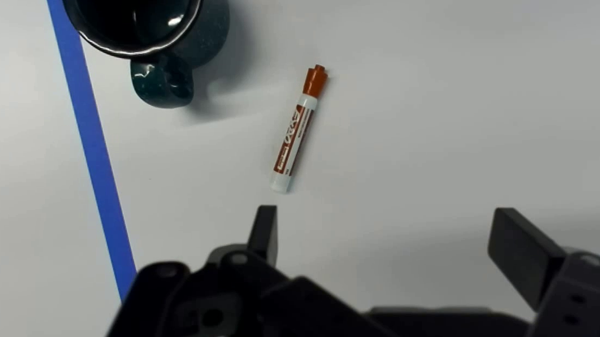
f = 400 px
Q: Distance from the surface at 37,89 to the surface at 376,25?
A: 13.0in
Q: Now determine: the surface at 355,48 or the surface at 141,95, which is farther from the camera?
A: the surface at 355,48
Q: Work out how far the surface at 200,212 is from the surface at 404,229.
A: 7.8in
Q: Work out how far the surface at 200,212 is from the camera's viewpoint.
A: 15.5in
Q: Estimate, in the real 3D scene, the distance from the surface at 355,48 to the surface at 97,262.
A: 13.1in
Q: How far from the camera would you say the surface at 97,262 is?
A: 16.1in
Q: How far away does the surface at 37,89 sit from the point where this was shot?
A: 15.5in
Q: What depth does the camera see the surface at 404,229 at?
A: 14.9in
